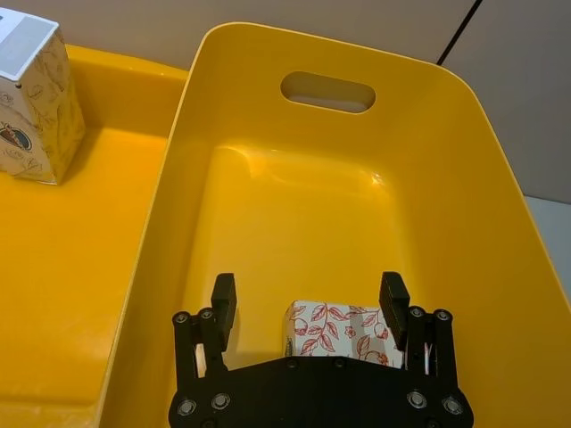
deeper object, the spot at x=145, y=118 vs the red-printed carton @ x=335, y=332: spot at x=145, y=118
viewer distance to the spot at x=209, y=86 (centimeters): 25.9
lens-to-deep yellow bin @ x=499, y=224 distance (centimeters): 21.9
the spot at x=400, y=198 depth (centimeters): 33.3
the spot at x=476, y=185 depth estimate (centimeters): 24.3
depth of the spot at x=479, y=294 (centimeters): 22.5
